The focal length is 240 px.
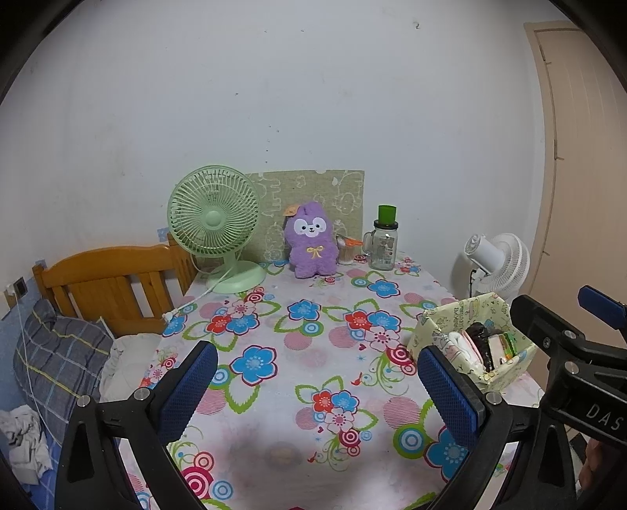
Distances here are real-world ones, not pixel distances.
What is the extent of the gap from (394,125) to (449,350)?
27.42 inches

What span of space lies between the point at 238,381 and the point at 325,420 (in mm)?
156

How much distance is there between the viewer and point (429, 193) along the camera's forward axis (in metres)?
0.77

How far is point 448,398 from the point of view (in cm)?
7.5

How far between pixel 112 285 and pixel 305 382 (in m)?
0.82

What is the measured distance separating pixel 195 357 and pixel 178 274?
2.386ft

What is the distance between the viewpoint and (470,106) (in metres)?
0.62

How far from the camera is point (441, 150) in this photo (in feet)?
2.30

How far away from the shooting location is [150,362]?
1.204ft

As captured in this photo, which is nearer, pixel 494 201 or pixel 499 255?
pixel 499 255

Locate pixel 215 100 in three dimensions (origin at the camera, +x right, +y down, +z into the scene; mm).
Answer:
(-297, -511, 529)

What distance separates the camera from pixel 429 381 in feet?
0.31

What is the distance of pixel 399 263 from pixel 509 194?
726 mm

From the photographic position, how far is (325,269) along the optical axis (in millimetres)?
674

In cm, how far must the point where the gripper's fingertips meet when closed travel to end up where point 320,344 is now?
32.1

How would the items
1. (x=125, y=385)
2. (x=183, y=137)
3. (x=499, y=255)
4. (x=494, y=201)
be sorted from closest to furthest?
1. (x=125, y=385)
2. (x=183, y=137)
3. (x=499, y=255)
4. (x=494, y=201)

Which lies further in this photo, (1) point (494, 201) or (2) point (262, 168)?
(1) point (494, 201)

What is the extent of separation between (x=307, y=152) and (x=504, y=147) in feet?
2.90

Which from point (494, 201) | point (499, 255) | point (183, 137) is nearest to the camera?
point (183, 137)

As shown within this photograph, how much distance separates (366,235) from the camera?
0.78 meters

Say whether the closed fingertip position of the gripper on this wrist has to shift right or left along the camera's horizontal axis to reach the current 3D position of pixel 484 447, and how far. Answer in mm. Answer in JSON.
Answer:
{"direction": "right", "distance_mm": 48}

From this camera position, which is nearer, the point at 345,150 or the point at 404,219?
the point at 345,150

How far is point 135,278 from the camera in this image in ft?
2.30

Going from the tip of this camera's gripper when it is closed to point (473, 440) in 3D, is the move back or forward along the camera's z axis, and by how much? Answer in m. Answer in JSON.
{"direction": "back", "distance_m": 0.078}

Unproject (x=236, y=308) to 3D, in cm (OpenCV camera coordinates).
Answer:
(-18.7, 8.1, 54.6)

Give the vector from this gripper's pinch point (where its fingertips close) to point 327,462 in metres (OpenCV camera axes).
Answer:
(0.014, 0.201, 0.104)

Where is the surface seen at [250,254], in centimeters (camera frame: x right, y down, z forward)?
(-21.5, -6.4, 77.0)
